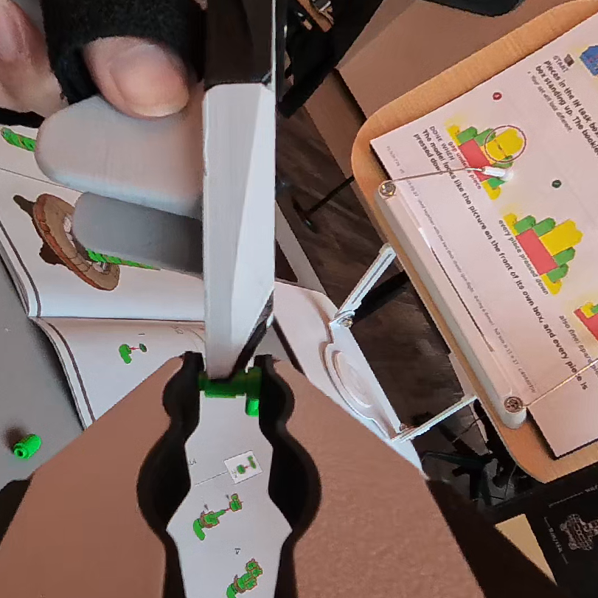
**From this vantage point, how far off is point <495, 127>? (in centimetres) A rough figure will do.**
That's 51 centimetres.

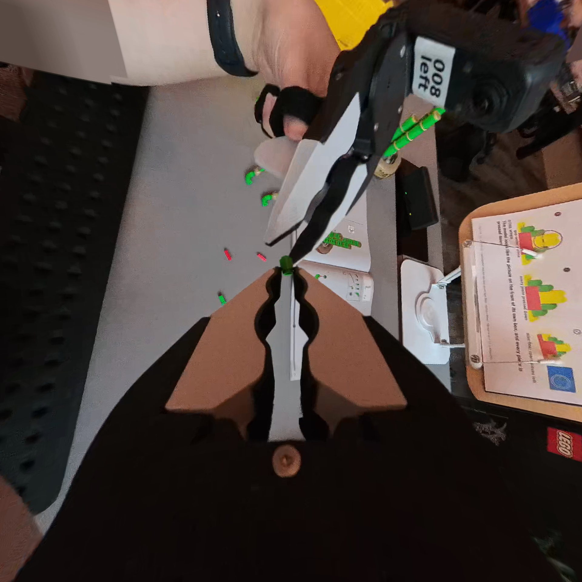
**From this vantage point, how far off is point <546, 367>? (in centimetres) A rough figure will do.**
That's 34 centimetres.

